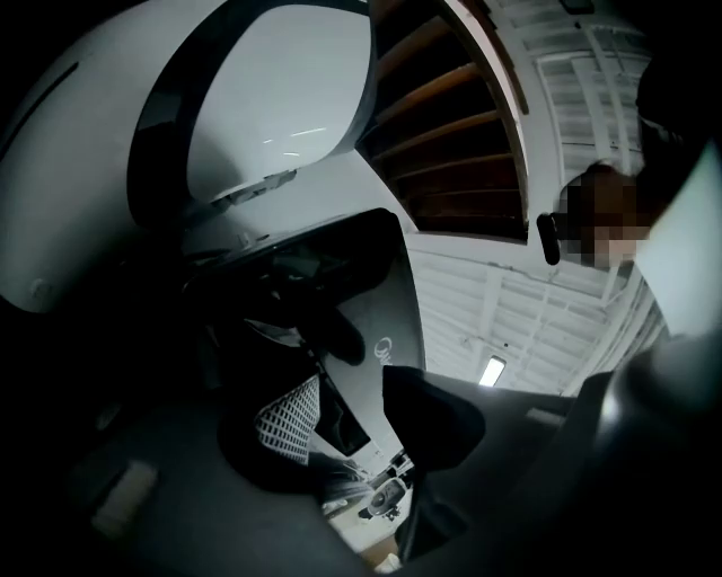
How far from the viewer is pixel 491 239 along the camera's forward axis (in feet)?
4.199

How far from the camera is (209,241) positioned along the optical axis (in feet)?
3.335

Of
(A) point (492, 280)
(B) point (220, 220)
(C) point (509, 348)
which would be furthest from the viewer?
(C) point (509, 348)

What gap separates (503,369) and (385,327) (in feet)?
7.661

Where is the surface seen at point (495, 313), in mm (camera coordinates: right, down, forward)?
(1676, 332, 1734)

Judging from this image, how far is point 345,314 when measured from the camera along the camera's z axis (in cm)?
10.5

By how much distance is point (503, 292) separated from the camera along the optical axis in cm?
156.5

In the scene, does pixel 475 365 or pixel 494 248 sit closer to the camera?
pixel 494 248

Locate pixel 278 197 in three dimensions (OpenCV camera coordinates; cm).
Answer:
(-63.9, -71.1, 119.3)

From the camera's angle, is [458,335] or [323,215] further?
[458,335]

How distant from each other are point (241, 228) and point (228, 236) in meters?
0.121

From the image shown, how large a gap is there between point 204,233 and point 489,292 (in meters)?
2.630

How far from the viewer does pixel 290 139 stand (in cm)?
21.8

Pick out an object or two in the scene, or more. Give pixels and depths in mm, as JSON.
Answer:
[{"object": "logo", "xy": [382, 348], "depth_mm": 119}]

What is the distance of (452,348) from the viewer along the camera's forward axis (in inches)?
103.34

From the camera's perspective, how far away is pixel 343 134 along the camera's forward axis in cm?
26.2

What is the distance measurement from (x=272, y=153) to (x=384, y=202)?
1701 millimetres

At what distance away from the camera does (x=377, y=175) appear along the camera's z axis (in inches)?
61.02
